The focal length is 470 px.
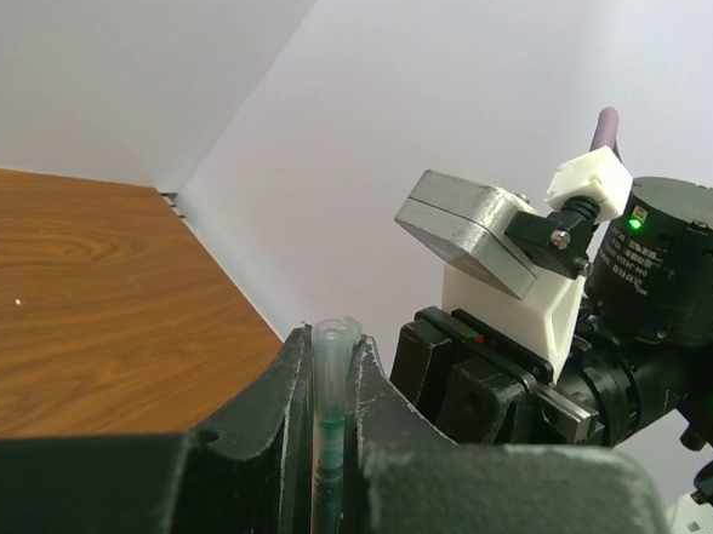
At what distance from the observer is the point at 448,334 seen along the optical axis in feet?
0.576

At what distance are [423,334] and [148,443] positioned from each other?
0.149m

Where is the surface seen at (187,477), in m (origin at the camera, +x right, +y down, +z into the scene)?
(-0.015, 0.019, 0.041)

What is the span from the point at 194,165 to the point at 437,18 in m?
0.511

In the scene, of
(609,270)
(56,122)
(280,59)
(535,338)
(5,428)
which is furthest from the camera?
(280,59)

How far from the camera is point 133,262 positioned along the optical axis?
63.0cm

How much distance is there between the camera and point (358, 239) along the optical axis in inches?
31.36

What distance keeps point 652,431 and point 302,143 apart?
0.685 m

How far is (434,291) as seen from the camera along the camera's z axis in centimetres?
74.9

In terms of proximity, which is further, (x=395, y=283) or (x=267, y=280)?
(x=267, y=280)

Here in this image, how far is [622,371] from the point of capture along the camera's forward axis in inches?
7.61

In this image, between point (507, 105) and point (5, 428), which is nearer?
point (5, 428)

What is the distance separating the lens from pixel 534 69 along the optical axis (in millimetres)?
667

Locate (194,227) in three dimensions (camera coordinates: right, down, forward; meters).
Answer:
(-0.298, -0.074, 0.872)

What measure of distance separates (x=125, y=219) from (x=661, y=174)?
0.740m

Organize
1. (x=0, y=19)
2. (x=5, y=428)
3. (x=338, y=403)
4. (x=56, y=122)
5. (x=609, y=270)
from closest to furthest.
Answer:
(x=338, y=403) < (x=609, y=270) < (x=5, y=428) < (x=0, y=19) < (x=56, y=122)

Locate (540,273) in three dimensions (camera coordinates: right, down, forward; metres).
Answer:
(0.061, 0.002, 0.157)

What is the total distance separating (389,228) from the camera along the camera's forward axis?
77.3 cm

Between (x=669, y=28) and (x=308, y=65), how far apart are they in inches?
20.92

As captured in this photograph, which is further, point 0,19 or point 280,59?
point 280,59

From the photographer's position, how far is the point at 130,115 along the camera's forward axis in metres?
0.711

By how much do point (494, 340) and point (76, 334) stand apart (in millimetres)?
466

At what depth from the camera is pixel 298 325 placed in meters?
0.848
